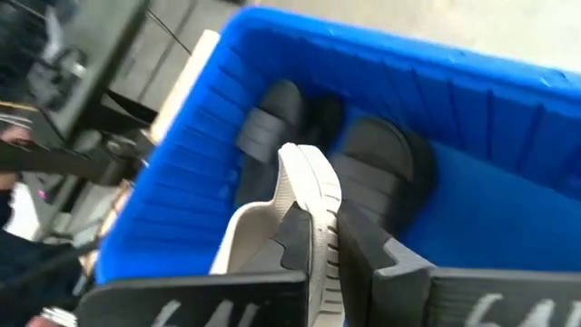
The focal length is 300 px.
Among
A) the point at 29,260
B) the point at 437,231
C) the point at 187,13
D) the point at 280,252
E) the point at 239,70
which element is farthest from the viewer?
the point at 187,13

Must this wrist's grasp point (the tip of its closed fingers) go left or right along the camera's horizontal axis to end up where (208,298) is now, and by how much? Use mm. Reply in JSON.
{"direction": "left", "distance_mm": 21}

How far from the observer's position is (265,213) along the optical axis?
158 millimetres

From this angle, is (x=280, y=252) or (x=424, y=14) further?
(x=424, y=14)

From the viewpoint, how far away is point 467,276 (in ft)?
0.119

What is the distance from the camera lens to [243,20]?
40.3 cm

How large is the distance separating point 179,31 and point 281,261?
126.37 inches

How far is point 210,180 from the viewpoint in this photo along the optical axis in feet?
1.624

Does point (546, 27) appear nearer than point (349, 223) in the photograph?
No

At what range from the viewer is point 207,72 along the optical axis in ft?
1.360

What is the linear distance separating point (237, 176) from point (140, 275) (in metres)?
0.215

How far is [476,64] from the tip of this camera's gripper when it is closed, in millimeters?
189

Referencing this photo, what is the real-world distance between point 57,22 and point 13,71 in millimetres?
2130

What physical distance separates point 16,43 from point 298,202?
11.837ft

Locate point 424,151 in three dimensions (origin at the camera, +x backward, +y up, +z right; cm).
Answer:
(-38.4, 1.7, 16.7)

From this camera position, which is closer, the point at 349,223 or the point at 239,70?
the point at 349,223

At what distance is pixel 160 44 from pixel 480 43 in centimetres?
308.8

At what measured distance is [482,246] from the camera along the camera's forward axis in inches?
13.91

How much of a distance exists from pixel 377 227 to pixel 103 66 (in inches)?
39.42

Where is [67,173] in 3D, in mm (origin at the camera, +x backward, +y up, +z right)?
(-548, -17, -429)

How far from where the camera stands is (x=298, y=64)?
44.7 cm

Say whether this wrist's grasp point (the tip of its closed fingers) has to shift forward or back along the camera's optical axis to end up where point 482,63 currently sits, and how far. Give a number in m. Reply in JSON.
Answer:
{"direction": "forward", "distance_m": 0.107}

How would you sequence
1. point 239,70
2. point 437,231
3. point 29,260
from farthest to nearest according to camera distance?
point 29,260 → point 239,70 → point 437,231

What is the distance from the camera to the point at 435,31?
1.546 feet

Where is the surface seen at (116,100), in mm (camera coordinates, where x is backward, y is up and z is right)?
(-1244, 270, -763)

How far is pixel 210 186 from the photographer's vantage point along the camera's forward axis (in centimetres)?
50.1

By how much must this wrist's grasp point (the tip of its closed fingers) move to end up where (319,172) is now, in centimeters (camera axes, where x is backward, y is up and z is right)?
(-1.0, 1.5, -0.1)
